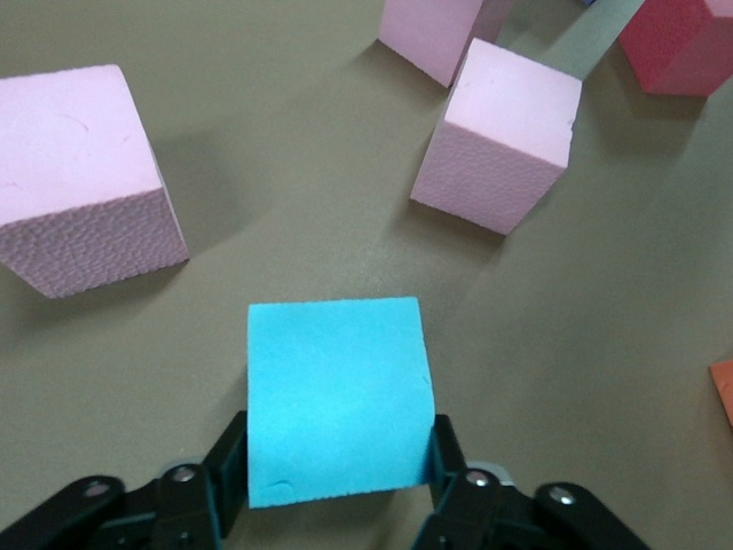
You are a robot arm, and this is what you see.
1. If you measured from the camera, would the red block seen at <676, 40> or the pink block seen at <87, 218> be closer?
pink block
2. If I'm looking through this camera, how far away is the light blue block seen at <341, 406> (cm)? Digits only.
13.8
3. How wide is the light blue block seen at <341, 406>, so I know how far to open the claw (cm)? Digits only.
5.8
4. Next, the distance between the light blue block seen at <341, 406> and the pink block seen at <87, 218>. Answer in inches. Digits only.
4.4
